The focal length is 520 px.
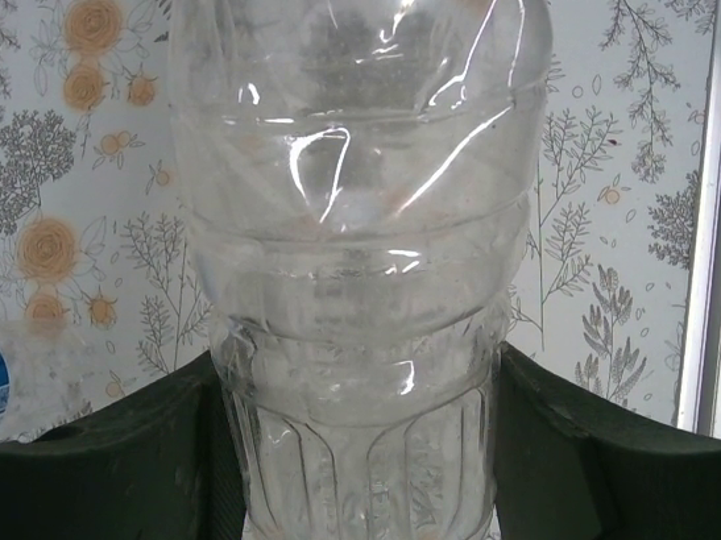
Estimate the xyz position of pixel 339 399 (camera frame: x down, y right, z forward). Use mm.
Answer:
(20, -3, 79)

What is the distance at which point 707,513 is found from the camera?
4.9 centimetres

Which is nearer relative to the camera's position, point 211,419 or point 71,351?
point 211,419

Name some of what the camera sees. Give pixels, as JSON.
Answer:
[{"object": "colourless ribbed bottle", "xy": [357, 153]}]

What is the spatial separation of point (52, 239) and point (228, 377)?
0.271 metres

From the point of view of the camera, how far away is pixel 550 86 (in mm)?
291

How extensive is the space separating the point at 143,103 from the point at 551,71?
0.247 meters

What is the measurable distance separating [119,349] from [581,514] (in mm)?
302

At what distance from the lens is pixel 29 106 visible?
0.332 meters

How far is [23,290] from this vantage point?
0.324m

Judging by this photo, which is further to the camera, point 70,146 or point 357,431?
point 70,146

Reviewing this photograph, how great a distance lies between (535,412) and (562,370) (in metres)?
0.211

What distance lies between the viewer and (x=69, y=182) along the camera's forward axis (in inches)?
12.79

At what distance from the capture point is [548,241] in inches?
11.30

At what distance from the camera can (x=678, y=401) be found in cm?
27.4

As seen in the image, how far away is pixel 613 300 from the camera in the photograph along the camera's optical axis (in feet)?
0.922

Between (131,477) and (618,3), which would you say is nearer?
(131,477)

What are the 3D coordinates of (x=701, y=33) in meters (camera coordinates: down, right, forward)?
(-0.132, 0.190, 0.284)
